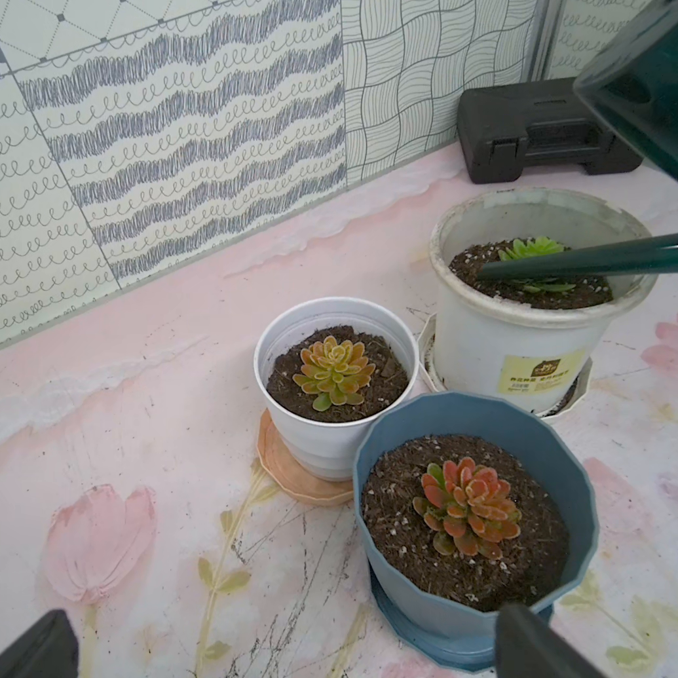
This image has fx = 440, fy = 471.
Prompt: Should the TCP slide left or right to align with the large white pot at pixel (x=510, y=350)?
Response: right

Prompt: Forward gap along the gripper's axis between gripper tips and the large white pot at pixel (x=510, y=350)? Report lengths in cm. Round it. Don't use digits.
Response: twenty-seven centimetres

